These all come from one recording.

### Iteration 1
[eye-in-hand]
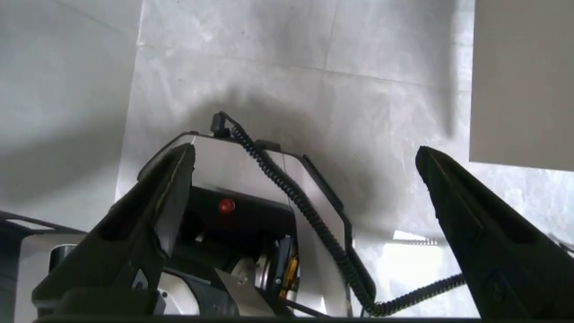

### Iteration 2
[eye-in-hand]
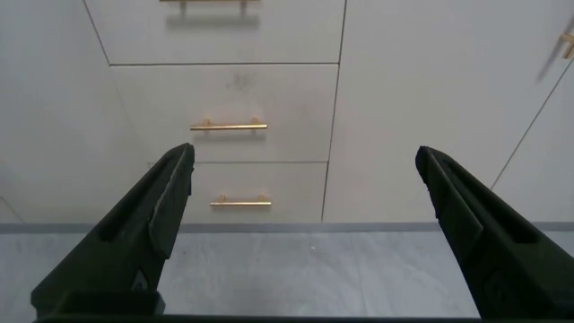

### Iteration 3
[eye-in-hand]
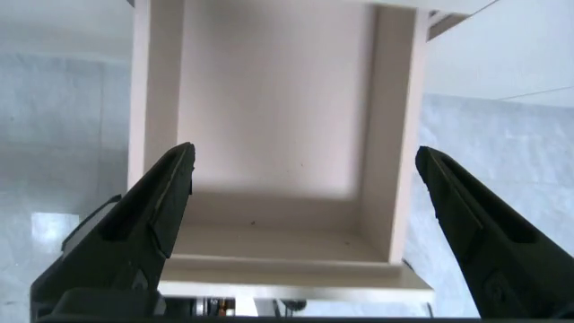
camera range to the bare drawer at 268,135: 50.8 cm
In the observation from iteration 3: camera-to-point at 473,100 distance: 89.9 cm
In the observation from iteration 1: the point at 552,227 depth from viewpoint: 65.8 cm
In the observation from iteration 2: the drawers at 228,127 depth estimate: 61.6 cm
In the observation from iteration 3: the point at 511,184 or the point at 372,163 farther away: the point at 511,184
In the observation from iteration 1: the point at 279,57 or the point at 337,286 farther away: the point at 279,57
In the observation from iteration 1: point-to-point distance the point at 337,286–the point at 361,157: 33.5 cm
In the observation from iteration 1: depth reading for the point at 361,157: 74.0 cm
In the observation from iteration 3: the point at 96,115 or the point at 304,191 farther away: the point at 96,115
